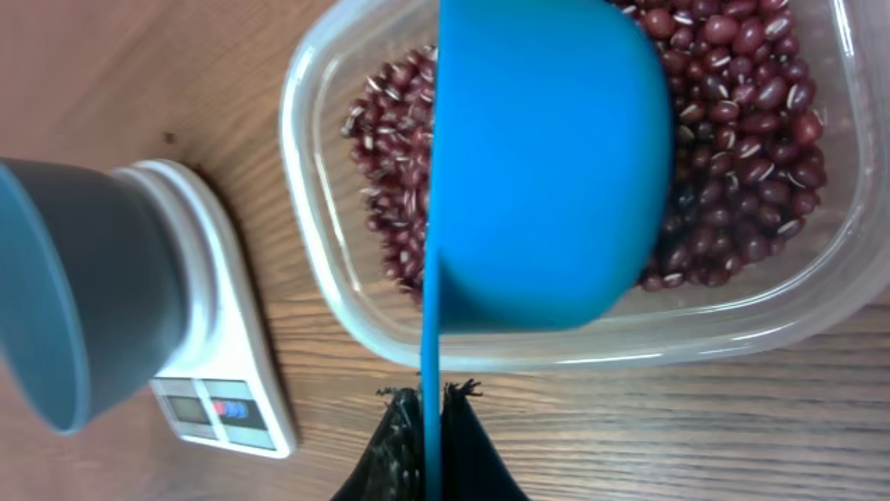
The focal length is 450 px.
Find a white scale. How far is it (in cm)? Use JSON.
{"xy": [224, 404], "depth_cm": 32.3}
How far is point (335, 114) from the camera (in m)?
0.16
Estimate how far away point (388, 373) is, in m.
0.25
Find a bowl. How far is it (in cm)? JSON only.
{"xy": [796, 292], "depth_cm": 14.5}
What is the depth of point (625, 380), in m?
0.18
